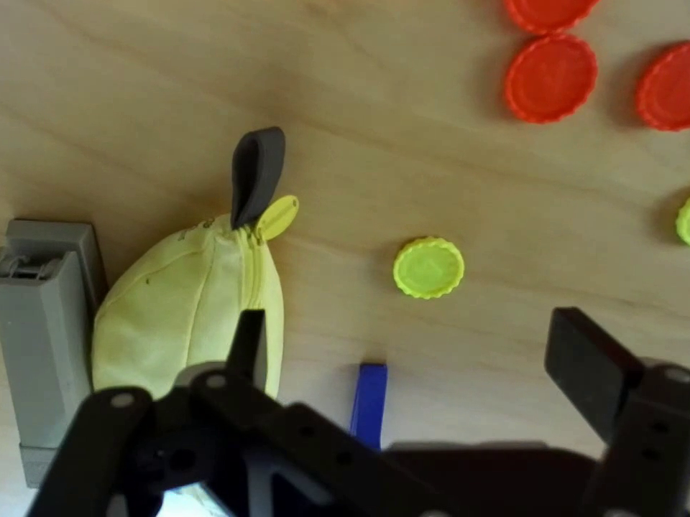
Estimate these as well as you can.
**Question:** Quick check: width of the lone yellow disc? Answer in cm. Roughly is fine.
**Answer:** 3

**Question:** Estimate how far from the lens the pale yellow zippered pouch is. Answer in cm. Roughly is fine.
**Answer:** 22

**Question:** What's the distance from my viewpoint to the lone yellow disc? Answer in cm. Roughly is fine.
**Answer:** 25

